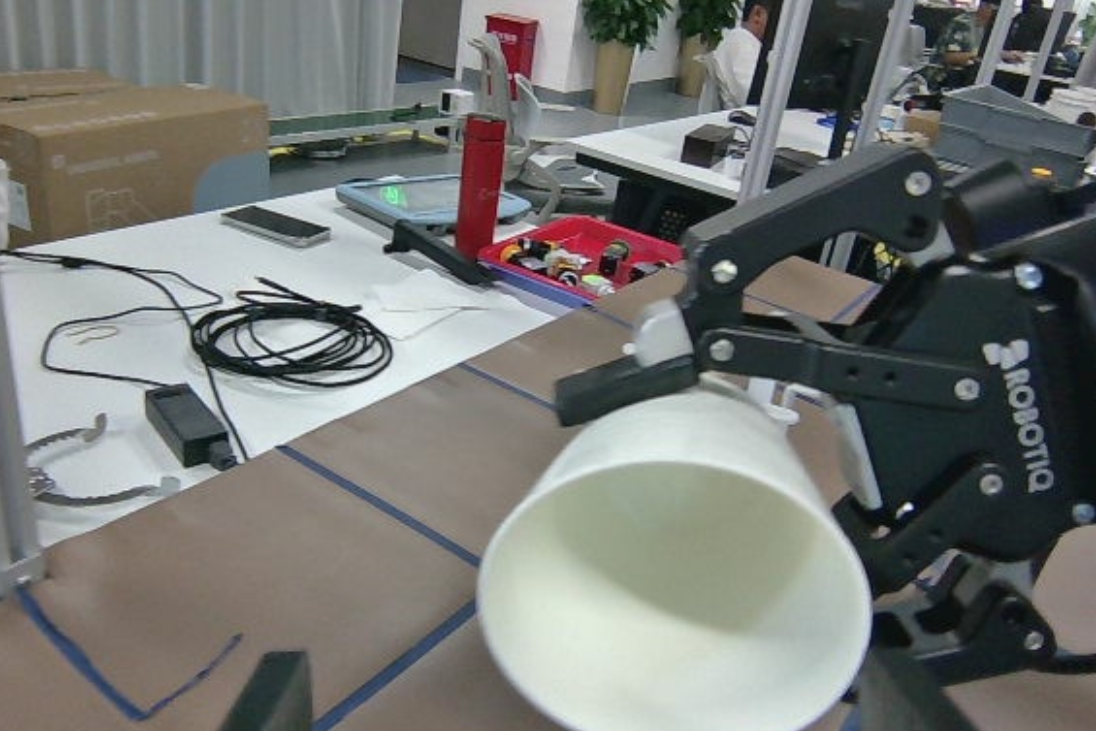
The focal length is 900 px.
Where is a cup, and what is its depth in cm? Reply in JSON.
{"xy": [672, 588], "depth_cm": 22.5}
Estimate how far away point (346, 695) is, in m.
0.54
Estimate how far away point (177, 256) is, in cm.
127.5
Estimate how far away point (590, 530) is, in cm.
22.4
